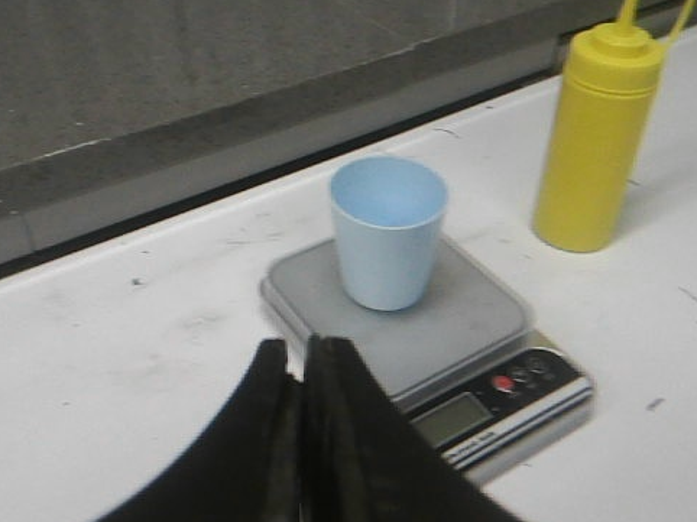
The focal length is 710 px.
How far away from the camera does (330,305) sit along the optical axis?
47.8 centimetres

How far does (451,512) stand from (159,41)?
64.9cm

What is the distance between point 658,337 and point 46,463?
16.28 inches

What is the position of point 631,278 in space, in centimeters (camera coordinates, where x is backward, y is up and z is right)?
(-56.1, -1.3, 21.6)

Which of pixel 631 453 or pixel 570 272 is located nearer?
pixel 631 453

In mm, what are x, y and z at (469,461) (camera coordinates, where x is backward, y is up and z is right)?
(-414, -114, 68)

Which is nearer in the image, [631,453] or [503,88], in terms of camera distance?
[631,453]

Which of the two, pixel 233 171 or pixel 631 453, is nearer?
pixel 631 453

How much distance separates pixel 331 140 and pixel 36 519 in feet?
1.347

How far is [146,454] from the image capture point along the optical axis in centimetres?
43.3

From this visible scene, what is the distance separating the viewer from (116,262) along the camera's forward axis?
0.562 meters

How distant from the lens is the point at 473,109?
754mm

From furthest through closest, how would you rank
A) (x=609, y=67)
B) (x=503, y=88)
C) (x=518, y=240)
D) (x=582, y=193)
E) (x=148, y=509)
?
(x=503, y=88) > (x=518, y=240) > (x=582, y=193) > (x=609, y=67) > (x=148, y=509)

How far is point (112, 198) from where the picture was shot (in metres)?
0.570

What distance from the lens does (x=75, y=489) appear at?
1.358 feet

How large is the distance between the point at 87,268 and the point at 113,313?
58mm

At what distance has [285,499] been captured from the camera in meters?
0.072

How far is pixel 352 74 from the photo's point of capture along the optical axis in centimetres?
62.0

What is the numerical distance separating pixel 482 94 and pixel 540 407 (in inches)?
16.59

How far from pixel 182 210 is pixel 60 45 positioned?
0.194 metres

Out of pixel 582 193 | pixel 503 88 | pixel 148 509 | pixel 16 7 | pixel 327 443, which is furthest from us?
pixel 503 88

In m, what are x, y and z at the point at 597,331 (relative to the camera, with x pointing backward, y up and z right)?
(-0.519, -0.050, 0.176)

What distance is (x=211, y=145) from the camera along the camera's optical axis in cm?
58.0
